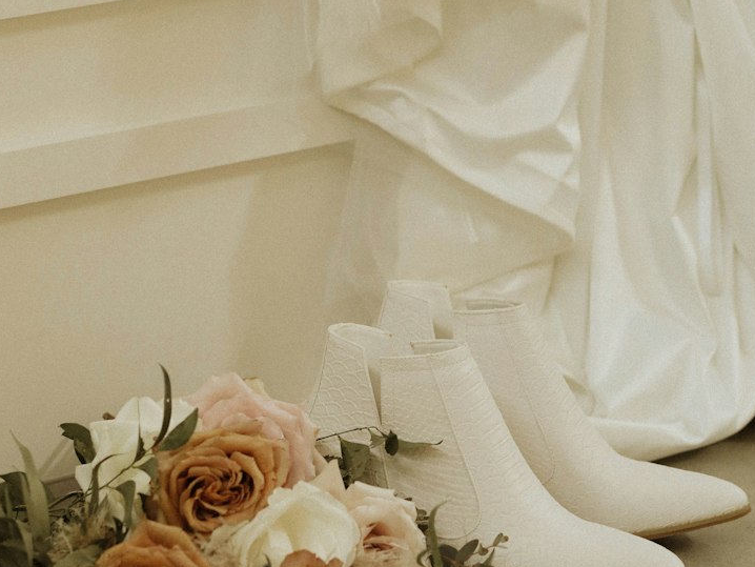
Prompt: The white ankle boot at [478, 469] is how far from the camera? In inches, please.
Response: Somewhere near 60.9 in.

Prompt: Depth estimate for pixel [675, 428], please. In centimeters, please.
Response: Pixel [675, 428] sits about 183.5 cm away.

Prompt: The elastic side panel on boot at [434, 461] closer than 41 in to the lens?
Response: No.

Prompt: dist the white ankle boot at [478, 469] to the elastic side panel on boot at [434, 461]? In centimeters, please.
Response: Best guess: 3.0 cm.

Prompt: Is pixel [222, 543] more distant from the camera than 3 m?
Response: No.

